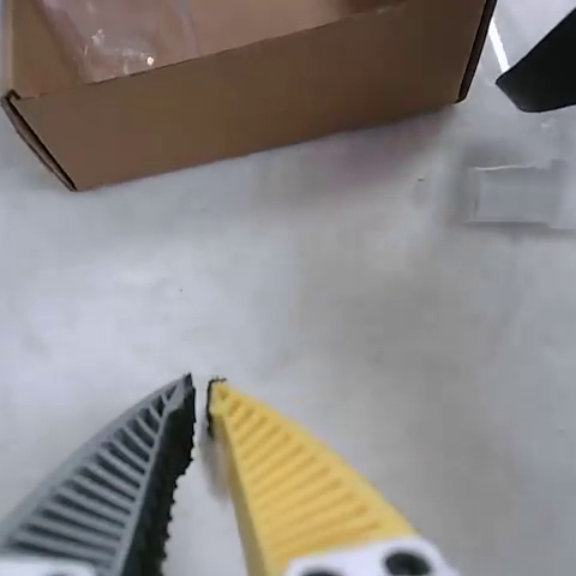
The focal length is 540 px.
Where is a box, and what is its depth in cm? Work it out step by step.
Position in the image: (243, 108)
Edge pixels: (1, 95), (466, 95)
Apparent size = 466 - 1 = 465 px
Physical size ≈ 16.4 cm
Distance from the camera = focal length * physical size / apparent size = 540 * 16.4 / 465 = 19.0 cm
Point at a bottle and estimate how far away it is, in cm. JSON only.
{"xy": [516, 192], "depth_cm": 17.7}
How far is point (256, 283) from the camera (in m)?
0.19
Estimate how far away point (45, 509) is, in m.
0.09
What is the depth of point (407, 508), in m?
0.15
